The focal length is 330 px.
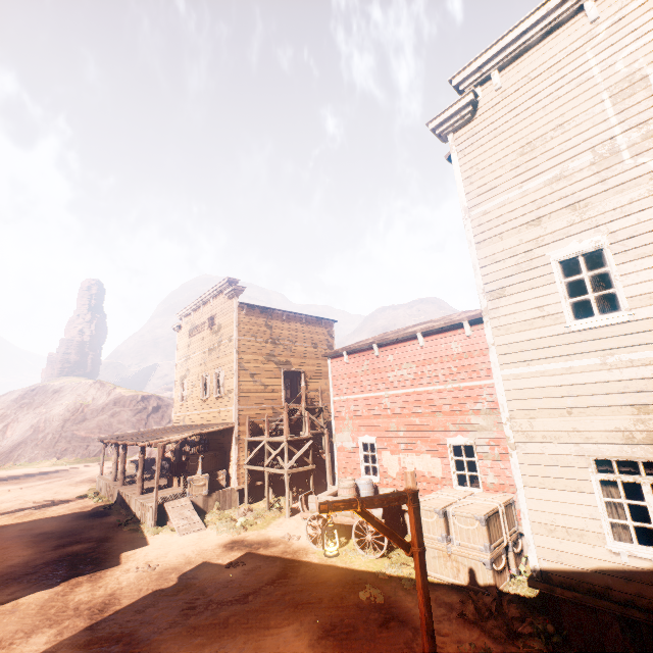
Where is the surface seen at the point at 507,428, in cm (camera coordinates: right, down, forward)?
(390, 218, 702)

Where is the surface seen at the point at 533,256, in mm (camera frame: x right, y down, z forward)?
(4487, -1518, 7090)

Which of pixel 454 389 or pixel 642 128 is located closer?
pixel 642 128

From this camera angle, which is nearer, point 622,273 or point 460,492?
point 622,273

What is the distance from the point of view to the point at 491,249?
7.77 metres

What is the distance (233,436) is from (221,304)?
27.0 ft

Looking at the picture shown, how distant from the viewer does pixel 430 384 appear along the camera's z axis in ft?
38.4

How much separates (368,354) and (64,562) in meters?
13.1

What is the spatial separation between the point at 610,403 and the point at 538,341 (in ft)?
5.23

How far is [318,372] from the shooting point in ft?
74.5

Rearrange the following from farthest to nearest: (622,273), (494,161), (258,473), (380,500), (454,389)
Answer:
1. (258,473)
2. (454,389)
3. (494,161)
4. (622,273)
5. (380,500)

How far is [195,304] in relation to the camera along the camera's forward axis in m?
23.8

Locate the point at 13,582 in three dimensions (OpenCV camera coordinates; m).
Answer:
(-9.67, 7.90, 10.09)

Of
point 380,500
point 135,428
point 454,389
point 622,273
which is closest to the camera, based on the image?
point 380,500

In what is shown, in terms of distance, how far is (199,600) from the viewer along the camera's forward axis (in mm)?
8359

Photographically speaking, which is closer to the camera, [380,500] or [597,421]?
[380,500]

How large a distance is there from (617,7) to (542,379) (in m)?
7.58

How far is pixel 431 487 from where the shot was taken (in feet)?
36.7

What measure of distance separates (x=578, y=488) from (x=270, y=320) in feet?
57.0

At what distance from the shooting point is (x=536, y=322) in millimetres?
6895

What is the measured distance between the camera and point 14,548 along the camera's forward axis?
13.0 meters

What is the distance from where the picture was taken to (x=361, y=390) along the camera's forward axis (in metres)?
14.0

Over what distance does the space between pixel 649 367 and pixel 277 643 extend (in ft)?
28.5
